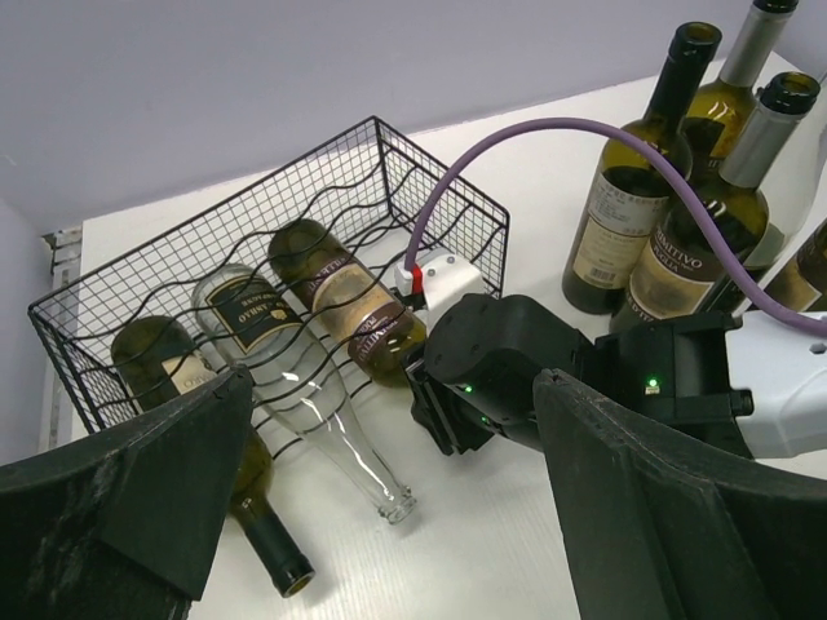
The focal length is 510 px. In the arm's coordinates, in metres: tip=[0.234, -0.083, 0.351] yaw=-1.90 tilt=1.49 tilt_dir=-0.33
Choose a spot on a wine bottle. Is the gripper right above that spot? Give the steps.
Wine bottle: at (350, 304)
Spot straight below the gripper: (425, 570)
Gap right in the image ≈ -0.065 m
Gap up in the image ≈ 0.216 m
Image right, in the arm's axes = (cos(yaw), sin(yaw)) = (cos(-1.90), sin(-1.90)) = (-0.323, -0.946)
Image up, in the arm's axes = (-sin(yaw), cos(yaw)) = (0.946, -0.323)
Move = gap right × image right + gap up × image up = -0.065 × (-0.323, -0.946) + 0.216 × (0.946, -0.323) = (0.225, -0.008) m
Goal = tip + move = (0.234, -0.083) + (0.225, -0.008) = (0.459, -0.091) m
Length of the move = √(0.225² + (-0.008)²) = 0.225 m
Lined up (within 0.02 m)? 0.225 ≥ 0.02, so no
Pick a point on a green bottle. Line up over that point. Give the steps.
Green bottle: at (169, 363)
Spot straight below the gripper: (425, 570)
Gap right in the image ≈ -0.228 m
Gap up in the image ≈ 0.159 m
Image right, in the arm's axes = (cos(yaw), sin(yaw)) = (cos(-1.90), sin(-1.90)) = (-0.323, -0.946)
Image up, in the arm's axes = (-sin(yaw), cos(yaw)) = (0.946, -0.323)
Move = gap right × image right + gap up × image up = -0.228 × (-0.323, -0.946) + 0.159 × (0.946, -0.323) = (0.224, 0.164) m
Goal = tip + move = (0.234, -0.083) + (0.224, 0.164) = (0.458, 0.081) m
Length of the move = √(0.224² + 0.164²) = 0.278 m
Already lined up (within 0.02 m)? 0.278 ≥ 0.02, so no
